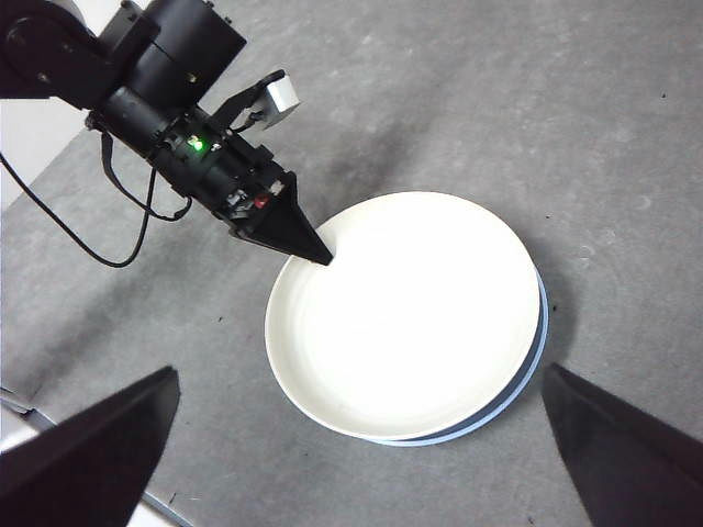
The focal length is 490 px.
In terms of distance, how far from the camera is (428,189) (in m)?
0.479

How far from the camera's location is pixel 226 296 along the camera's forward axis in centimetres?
48.5

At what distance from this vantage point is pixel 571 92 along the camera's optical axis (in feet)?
1.597

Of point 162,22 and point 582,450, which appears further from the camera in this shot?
point 162,22

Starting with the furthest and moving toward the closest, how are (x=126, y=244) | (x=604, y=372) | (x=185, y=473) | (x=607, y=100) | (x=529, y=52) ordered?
(x=126, y=244) > (x=529, y=52) > (x=607, y=100) > (x=185, y=473) > (x=604, y=372)

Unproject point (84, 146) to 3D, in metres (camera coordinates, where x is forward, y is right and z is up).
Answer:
(0.754, -0.418, 0.175)

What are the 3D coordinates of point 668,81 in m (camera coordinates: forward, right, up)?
(0.454, 0.282, 0.165)

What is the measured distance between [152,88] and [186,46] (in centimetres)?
3.6

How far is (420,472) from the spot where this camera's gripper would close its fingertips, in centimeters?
24.6

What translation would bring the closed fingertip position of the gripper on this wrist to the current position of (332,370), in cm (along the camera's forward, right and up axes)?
(26.2, -2.3, -5.5)

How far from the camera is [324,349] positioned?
396mm

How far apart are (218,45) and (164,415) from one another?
284mm

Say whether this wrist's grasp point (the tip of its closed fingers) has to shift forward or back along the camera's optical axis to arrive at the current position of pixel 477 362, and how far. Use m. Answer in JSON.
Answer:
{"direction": "forward", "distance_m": 0.228}

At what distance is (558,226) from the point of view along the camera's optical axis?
408mm

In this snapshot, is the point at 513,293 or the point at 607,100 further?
the point at 607,100

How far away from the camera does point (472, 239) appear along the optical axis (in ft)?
1.264

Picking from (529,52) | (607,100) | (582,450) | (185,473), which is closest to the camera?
(582,450)

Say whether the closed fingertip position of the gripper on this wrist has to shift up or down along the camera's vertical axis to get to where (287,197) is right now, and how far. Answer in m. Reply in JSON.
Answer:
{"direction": "up", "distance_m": 0.080}

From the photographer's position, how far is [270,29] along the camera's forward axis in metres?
0.769

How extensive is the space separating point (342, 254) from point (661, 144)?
286mm

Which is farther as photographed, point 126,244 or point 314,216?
point 126,244

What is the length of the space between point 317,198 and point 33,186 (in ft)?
1.613

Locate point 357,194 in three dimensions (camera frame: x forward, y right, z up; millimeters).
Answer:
(506, -3, 69)

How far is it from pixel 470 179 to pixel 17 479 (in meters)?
0.437

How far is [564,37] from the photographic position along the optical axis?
0.535 m

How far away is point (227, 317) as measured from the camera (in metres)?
0.470

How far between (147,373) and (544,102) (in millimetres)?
463
